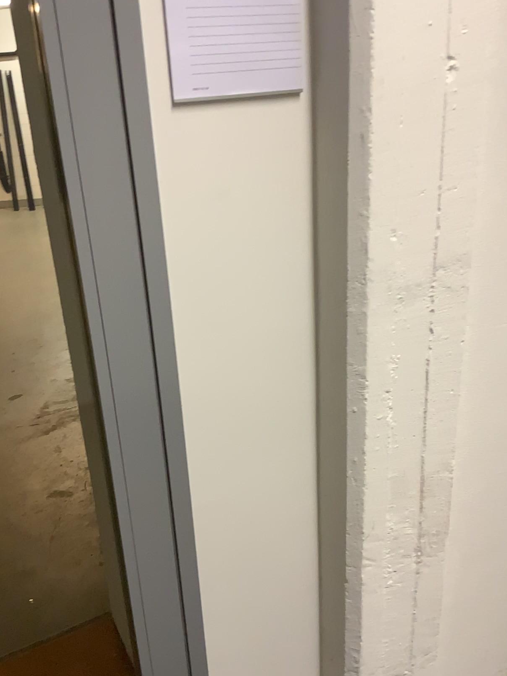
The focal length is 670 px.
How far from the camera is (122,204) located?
0.97 metres

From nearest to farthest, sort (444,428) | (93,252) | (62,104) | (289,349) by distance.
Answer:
(62,104), (93,252), (289,349), (444,428)

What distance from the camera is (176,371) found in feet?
3.59

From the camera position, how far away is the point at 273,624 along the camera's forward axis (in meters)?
1.41

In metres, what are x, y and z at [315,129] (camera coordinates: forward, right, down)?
(1.06, 0.10, -0.33)

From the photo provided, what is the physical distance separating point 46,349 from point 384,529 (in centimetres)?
237

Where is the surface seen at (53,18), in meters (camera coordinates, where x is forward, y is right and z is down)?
(0.85, -0.25, -0.40)

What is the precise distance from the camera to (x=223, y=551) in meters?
1.28

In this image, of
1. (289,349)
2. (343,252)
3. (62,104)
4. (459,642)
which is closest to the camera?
(62,104)

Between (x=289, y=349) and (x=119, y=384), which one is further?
(x=289, y=349)

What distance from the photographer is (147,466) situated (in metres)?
1.13

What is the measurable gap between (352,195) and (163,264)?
308 millimetres

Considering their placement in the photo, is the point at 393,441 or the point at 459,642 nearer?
the point at 393,441

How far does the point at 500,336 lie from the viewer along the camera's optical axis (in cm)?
130

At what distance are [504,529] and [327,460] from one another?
0.54 metres

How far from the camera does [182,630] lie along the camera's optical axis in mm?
1272

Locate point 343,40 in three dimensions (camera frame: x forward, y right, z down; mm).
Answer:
(966, 129, -426)

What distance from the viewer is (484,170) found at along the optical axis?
1114 mm

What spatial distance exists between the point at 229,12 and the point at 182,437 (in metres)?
0.67

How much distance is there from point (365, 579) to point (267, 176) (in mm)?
798

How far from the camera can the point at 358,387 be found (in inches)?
45.2

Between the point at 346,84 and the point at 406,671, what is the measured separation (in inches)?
48.8

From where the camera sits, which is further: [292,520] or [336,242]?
[292,520]
